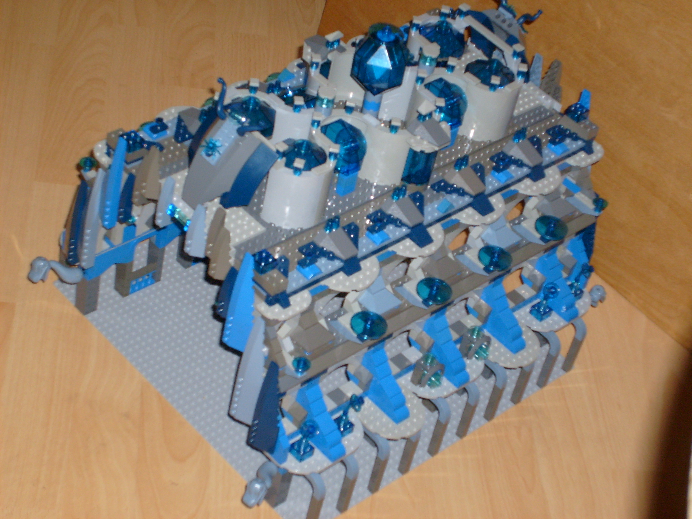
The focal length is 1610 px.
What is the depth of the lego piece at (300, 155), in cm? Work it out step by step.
Endpoints: (280, 155), (326, 156)
True size ≈ 3.9 cm
Size in the image = √((326 - 280)² + (156 - 155)²) = 46 px
Depth = focal length × true size / size in the image = 1610 × 3.9 / 46 = 136.5 cm
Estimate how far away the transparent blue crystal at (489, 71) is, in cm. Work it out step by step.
Endpoints: (472, 61), (506, 85)
True size ≈ 3.9 cm
Size in the image = √((506 - 472)² + (85 - 61)²) = 42 px
Depth = focal length × true size / size in the image = 1610 × 3.9 / 42 = 149.5 cm
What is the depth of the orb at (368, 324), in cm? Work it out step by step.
Endpoints: (350, 326), (387, 326)
True size ≈ 3.2 cm
Size in the image = 387 - 350 = 37 px
Depth = focal length × true size / size in the image = 1610 × 3.2 / 37 = 139.2 cm
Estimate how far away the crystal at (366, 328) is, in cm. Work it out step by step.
Endpoints: (350, 326), (387, 326)
True size ≈ 3.2 cm
Size in the image = 387 - 350 = 37 px
Depth = focal length × true size / size in the image = 1610 × 3.2 / 37 = 139.2 cm
